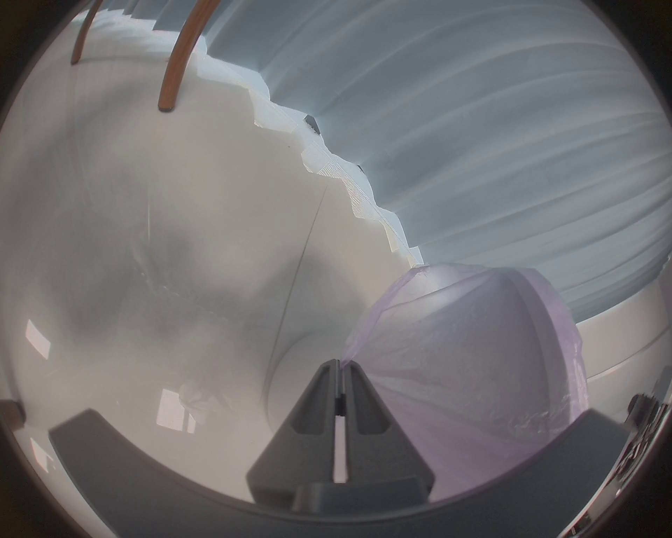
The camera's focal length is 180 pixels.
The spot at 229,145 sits 22.7 centimetres from the camera.
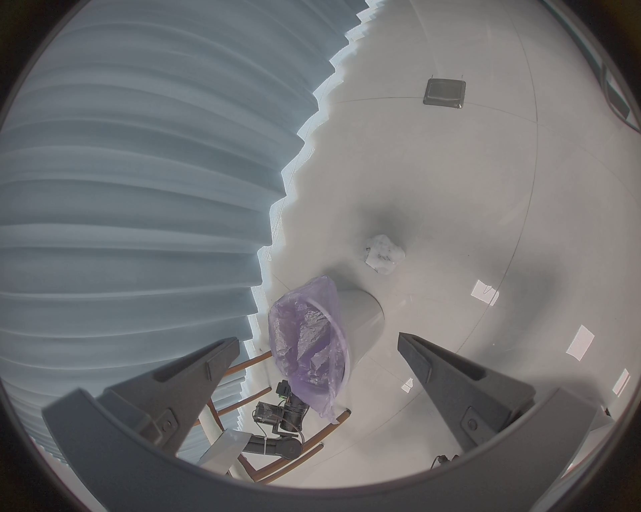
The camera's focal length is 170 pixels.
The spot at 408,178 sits 41.0 centimetres from the camera.
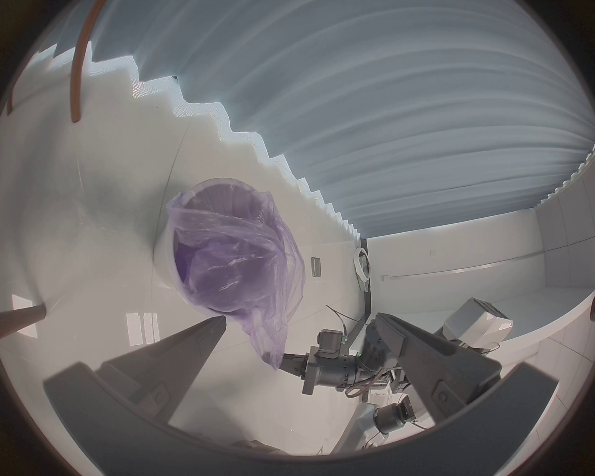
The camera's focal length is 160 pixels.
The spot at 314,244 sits 98.2 centimetres from the camera.
